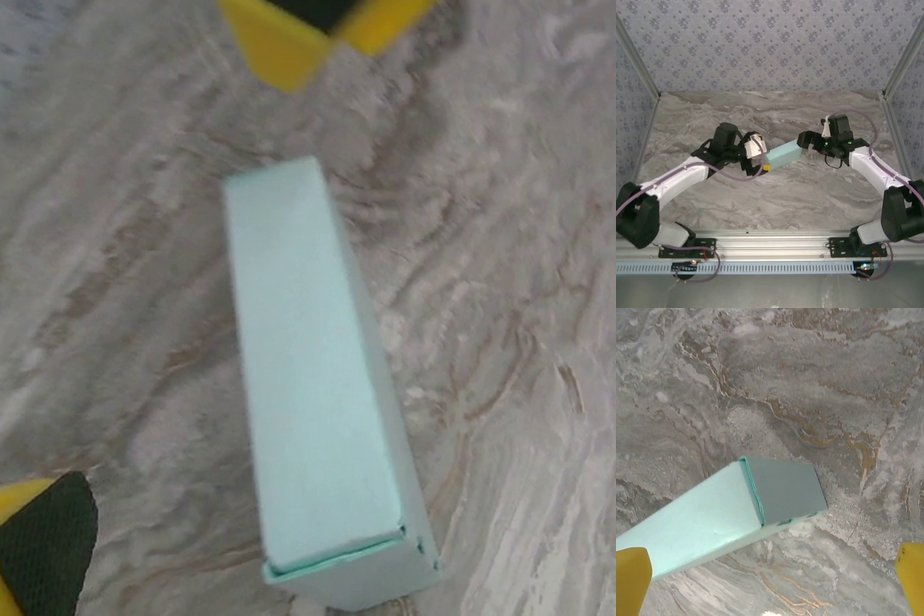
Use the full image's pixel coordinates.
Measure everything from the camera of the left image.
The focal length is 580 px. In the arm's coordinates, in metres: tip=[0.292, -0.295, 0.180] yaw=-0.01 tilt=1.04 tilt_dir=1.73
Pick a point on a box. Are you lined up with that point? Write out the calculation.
Box: pixel (317, 399)
Spot straight below the gripper: (483, 602)
Offset right in the picture ≈ -0.035 m
Offset up in the picture ≈ 0.050 m
Picture right, in the arm's axes = (cos(yaw), sin(yaw)) = (cos(-0.01), sin(-0.01)) = (1.000, -0.010)
Picture up, in the arm's axes = (-sin(yaw), cos(yaw)) = (0.010, 1.000)
Move = offset right * picture right + offset up * picture up = -0.035 * (1.000, -0.010) + 0.050 * (0.010, 1.000) = (-0.035, 0.050) m
New position = tip + move = (0.292, -0.295) + (-0.035, 0.050) = (0.257, -0.245) m
Distance to move = sqrt((-0.035)^2 + 0.050^2) = 0.061 m
Lined up (within 0.02 m)? 0.061 >= 0.02, so no
